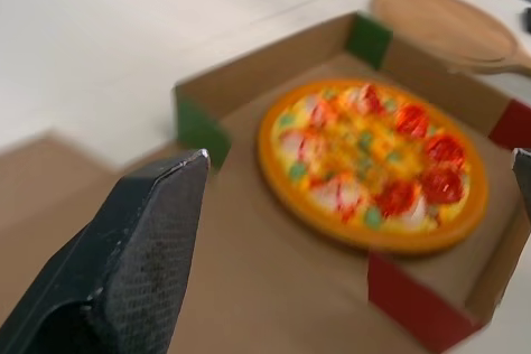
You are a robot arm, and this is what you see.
With axes x right, y up, z backward, give the vector in mm that goes from the camera to the pizza.
28, -25, -311
